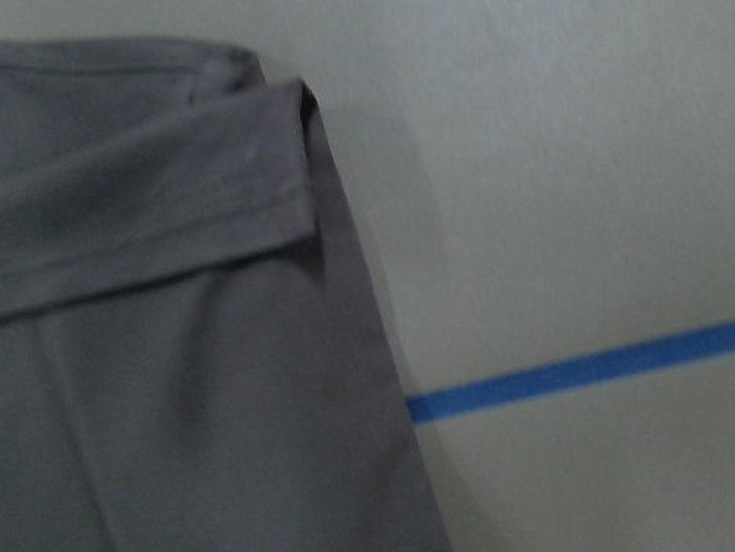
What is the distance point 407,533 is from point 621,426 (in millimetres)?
78

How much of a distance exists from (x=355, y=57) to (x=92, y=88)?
0.102 meters

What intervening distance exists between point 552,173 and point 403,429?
0.328ft

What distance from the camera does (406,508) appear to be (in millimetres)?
224

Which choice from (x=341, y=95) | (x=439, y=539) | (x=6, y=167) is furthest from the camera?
(x=6, y=167)

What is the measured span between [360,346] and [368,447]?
34 mm

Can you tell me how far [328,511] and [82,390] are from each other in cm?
10.1

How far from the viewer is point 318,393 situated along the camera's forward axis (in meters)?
0.233

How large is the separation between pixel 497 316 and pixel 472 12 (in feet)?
0.352

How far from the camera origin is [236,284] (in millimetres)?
239

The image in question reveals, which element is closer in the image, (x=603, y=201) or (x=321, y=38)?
(x=603, y=201)

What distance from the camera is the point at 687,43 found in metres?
0.225

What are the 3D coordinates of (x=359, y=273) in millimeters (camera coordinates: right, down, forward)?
(-3, -1, 236)

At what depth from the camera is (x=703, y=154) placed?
0.220 m

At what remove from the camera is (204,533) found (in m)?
0.234

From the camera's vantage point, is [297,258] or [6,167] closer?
[297,258]

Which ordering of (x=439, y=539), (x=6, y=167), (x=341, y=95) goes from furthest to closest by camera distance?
(x=6, y=167) > (x=341, y=95) > (x=439, y=539)

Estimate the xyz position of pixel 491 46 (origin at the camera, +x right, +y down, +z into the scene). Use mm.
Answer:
(43, -80, 237)

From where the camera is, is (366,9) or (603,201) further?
(366,9)

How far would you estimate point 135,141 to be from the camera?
0.829 ft

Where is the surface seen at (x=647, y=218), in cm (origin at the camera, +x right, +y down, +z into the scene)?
(9.1, -1.9, 22.1)

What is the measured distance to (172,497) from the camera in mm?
237

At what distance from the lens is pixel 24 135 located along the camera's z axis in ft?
0.868
